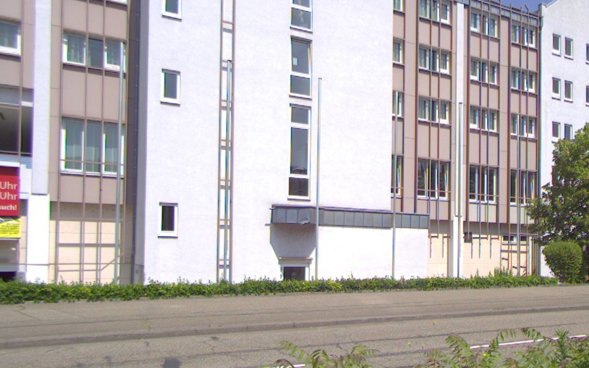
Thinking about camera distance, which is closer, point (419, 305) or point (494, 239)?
point (419, 305)

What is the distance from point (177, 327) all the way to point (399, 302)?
6196 mm

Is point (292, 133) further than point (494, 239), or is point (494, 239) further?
point (494, 239)

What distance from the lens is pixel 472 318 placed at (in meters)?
11.6

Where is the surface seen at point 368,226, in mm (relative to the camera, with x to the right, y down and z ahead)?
(3526, 1909, 24353)

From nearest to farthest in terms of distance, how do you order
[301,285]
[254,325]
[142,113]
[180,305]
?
[254,325], [180,305], [301,285], [142,113]

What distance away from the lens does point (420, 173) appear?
3008cm

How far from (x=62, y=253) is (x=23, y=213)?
82.7 inches

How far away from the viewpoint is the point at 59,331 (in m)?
9.35

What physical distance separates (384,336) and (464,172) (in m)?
23.7

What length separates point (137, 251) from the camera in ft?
70.3

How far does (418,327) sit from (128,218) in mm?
16984

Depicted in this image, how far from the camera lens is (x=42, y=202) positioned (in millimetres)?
22577

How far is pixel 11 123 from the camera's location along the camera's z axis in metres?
27.8

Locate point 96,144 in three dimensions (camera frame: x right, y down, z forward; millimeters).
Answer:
(-8421, -1566, 23984)

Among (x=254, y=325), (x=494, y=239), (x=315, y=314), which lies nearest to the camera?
(x=254, y=325)

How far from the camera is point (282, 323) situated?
10.7 m

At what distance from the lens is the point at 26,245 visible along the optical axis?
22.2 m

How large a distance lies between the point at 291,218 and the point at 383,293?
7214mm

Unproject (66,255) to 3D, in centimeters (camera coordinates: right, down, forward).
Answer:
(-948, 298, 2314)

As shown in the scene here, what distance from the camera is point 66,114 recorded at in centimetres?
2341

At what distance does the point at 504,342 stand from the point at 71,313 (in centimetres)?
859
